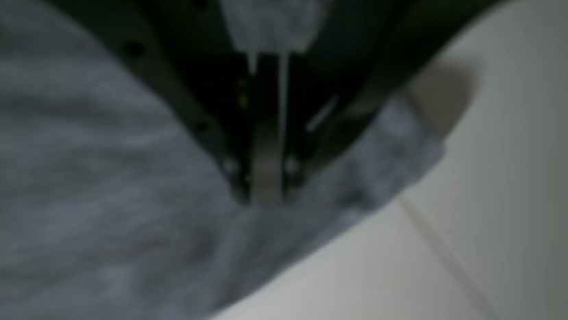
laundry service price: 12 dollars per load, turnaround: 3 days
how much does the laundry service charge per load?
12 dollars
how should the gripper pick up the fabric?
pinch an edge and lift gently
what depth is point <63, 96> at
Answer in cm.
12.8
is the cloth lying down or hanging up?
lying down
point <210, 275> further than 8 cm from cam
Reply YES or NO.
YES
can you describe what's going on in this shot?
a dark gripper reaches in from the top over a greyish piece of fabric. the fabric is spread over a pale surface with a thin line running across it. the whole picture is dim and quite blurry.
